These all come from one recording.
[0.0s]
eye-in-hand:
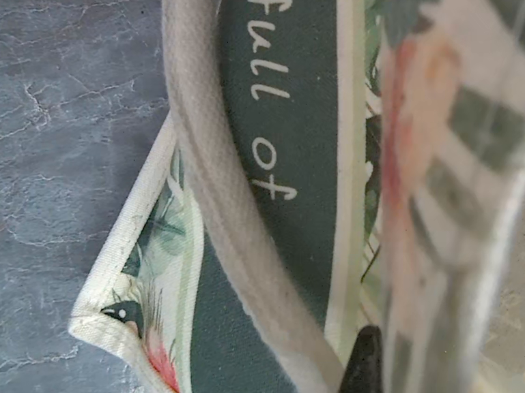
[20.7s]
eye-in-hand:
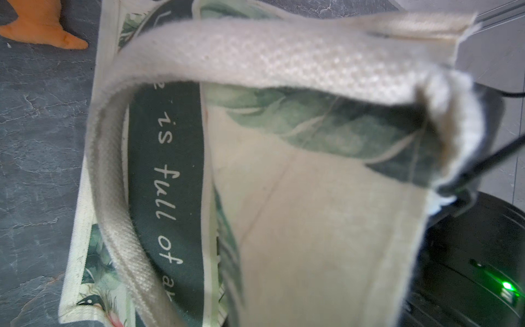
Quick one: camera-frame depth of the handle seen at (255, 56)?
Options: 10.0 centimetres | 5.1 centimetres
5.1 centimetres
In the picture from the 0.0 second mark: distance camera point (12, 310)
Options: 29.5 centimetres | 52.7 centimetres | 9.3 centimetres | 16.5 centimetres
29.5 centimetres
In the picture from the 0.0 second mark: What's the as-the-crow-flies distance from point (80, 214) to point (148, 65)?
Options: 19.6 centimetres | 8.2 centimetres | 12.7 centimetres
8.2 centimetres
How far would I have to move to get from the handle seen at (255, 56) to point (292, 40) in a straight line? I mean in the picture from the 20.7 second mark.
1.1 centimetres.
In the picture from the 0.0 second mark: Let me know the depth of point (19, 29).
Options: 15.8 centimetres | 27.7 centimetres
27.7 centimetres
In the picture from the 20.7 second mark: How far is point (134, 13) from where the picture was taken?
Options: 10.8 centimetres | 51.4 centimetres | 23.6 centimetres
23.6 centimetres
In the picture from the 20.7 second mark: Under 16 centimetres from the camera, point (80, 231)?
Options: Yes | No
No
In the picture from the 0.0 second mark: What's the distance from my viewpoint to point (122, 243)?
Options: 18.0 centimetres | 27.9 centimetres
27.9 centimetres
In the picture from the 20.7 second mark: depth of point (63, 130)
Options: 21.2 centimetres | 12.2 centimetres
21.2 centimetres
